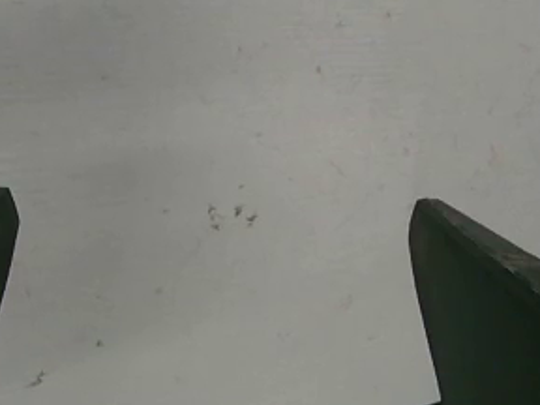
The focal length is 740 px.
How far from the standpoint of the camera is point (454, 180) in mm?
349

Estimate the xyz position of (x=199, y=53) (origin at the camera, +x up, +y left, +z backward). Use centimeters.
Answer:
(5.5, 2.6, -26.8)

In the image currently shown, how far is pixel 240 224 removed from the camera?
29.8cm

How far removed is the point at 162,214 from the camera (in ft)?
0.917

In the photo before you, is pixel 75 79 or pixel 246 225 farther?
pixel 246 225

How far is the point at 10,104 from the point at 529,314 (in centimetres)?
19.4

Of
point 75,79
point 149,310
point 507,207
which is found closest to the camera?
point 75,79

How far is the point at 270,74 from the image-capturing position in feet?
0.933

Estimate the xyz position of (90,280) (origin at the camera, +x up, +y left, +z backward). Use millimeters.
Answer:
(-28, 66, -273)

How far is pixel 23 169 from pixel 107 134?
0.032m

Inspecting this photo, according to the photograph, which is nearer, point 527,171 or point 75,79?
point 75,79

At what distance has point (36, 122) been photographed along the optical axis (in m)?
0.246

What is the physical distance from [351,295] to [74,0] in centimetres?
17.8

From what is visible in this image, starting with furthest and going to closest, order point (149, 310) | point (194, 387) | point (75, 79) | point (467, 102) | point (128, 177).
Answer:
point (467, 102) → point (194, 387) → point (149, 310) → point (128, 177) → point (75, 79)

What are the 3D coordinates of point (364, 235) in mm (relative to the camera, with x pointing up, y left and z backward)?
(-14, -41, -331)

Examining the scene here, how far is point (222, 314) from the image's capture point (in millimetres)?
306

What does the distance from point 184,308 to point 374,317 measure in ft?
0.318

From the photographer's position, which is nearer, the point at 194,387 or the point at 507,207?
the point at 194,387

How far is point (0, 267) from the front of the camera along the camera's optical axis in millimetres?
142

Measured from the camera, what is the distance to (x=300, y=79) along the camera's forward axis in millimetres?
292

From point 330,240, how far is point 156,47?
117 millimetres

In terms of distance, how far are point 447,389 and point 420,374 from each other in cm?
25.2

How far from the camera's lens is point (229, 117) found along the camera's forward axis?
0.281m
